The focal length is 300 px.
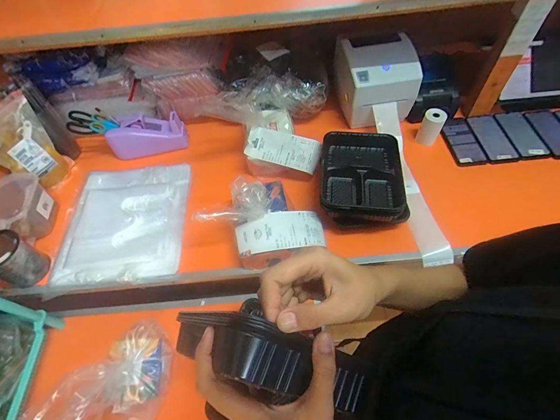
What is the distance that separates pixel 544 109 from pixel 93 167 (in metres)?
1.219

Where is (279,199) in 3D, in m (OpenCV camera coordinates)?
(-0.001, -0.023, 0.646)

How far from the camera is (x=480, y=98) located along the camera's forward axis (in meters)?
0.766

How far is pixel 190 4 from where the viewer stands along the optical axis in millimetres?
976

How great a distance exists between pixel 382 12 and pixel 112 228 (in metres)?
0.715

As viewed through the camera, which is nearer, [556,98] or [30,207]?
[30,207]

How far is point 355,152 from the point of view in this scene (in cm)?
69.4

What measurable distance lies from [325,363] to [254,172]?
1.889ft

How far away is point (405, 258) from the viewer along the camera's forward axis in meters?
0.616

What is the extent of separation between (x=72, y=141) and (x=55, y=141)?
0.053 metres

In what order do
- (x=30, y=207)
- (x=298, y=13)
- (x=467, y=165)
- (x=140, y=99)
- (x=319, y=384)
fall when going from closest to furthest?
(x=319, y=384), (x=298, y=13), (x=30, y=207), (x=467, y=165), (x=140, y=99)

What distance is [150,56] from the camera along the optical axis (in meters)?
0.737

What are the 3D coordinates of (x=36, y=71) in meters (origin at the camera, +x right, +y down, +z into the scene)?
(-0.597, -0.340, 0.728)

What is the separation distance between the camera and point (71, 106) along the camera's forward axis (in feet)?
2.663

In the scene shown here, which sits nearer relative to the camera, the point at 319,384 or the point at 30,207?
the point at 319,384

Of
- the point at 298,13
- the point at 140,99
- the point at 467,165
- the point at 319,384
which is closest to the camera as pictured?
the point at 319,384

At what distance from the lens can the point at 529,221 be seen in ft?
2.381

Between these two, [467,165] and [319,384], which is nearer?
[319,384]

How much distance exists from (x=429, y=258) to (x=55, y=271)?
0.781 metres

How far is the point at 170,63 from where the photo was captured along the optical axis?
755 mm

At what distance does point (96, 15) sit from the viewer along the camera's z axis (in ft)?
3.027

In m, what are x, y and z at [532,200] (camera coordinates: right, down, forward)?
(0.612, -0.024, 0.719)

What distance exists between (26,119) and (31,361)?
531 mm
